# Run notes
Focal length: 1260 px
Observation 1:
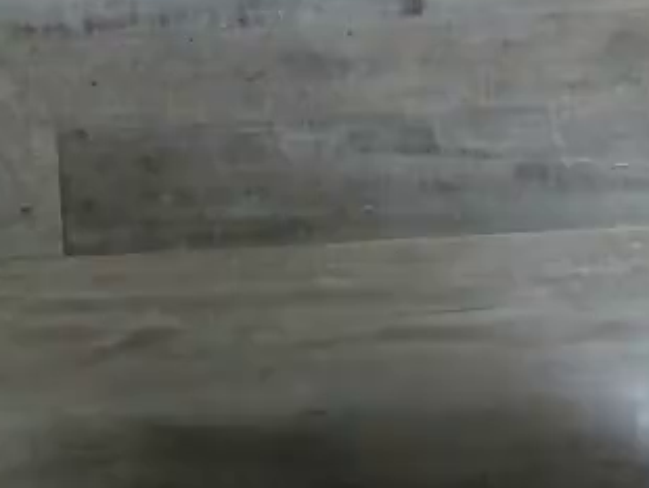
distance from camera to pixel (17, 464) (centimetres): 82
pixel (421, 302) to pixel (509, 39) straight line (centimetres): 18
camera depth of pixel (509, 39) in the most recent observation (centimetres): 82
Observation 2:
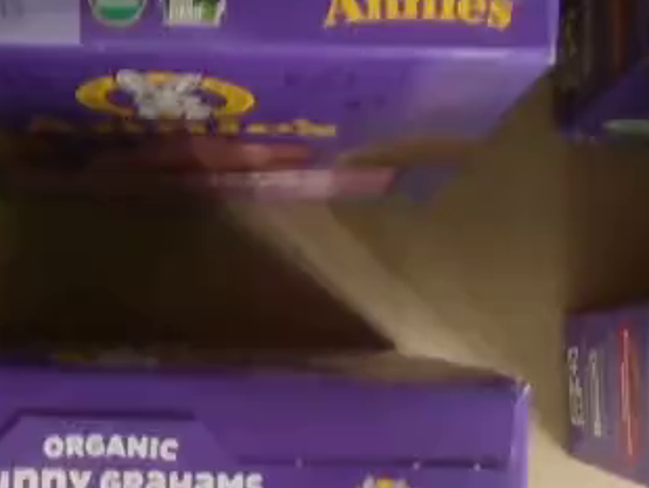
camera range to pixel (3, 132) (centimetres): 28
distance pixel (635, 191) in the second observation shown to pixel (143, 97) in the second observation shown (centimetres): 22
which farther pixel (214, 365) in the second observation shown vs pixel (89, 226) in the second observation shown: pixel (89, 226) in the second observation shown
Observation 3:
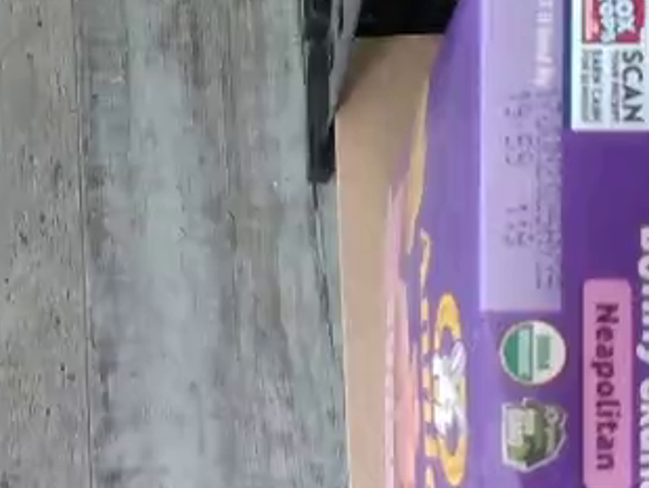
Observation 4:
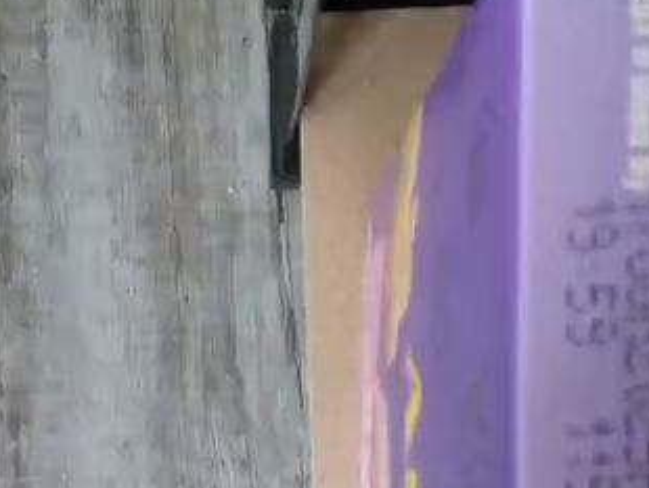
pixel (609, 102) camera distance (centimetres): 10
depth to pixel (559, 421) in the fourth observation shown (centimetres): 10
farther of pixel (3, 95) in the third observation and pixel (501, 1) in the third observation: pixel (3, 95) in the third observation
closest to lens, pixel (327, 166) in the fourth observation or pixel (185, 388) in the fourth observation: pixel (327, 166) in the fourth observation
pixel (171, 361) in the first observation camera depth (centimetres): 82
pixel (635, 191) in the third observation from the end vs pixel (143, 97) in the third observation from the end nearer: pixel (143, 97) in the third observation from the end
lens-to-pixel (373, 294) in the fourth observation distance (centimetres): 25
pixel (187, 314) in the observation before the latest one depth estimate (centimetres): 46
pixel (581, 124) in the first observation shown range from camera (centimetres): 82
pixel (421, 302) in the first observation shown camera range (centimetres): 82
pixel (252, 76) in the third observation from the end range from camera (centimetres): 23
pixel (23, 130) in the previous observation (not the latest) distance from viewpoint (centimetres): 47
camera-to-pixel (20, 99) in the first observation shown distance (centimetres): 82
